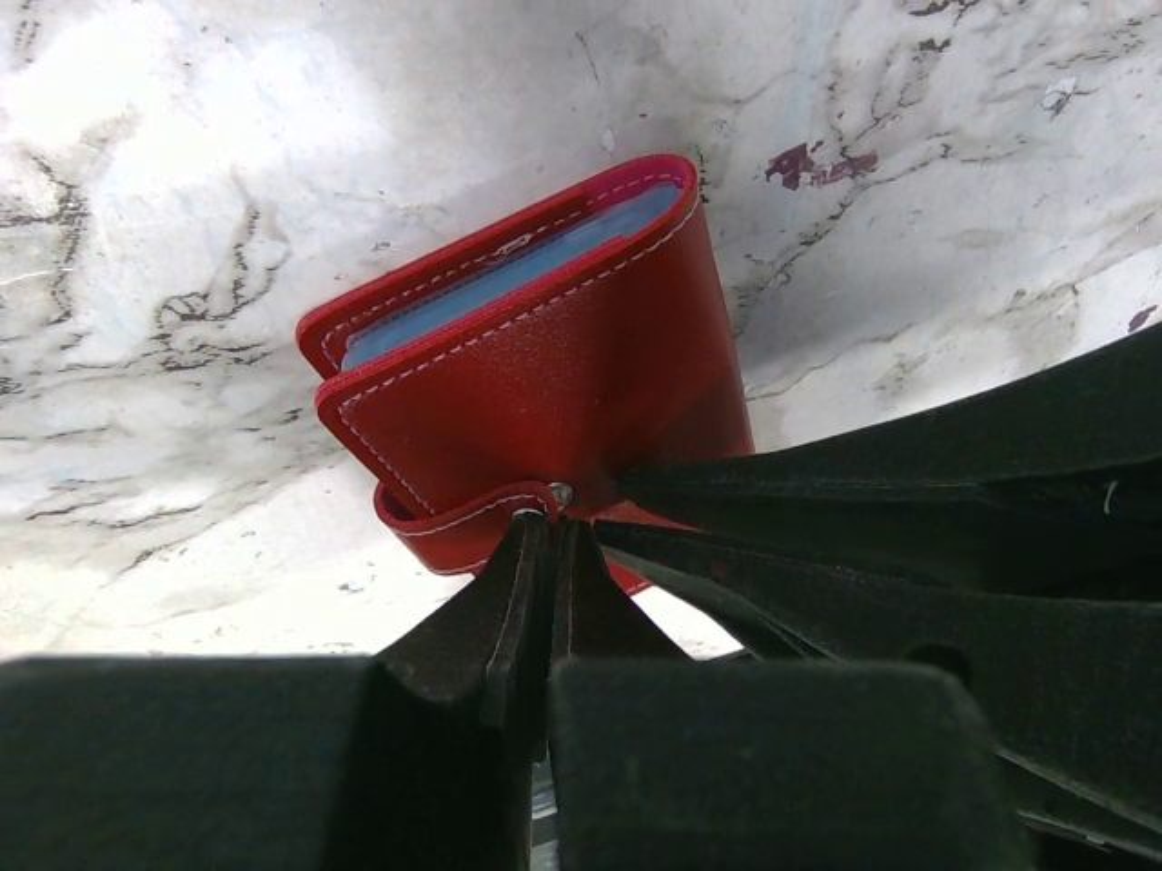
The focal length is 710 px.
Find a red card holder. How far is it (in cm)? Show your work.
Pixel: (600, 371)
Edge pixels: (362, 462), (721, 292)
Apparent span = √((721 − 362)² + (462 − 292)²) = 397 px
Actual span ≈ 7.3 cm
Distance from the camera = focal length × actual span ÷ apparent span = 710 × 7.3 ÷ 397 = 13.1 cm
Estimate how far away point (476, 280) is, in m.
0.126
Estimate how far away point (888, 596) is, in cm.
9.9
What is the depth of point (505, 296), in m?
0.116
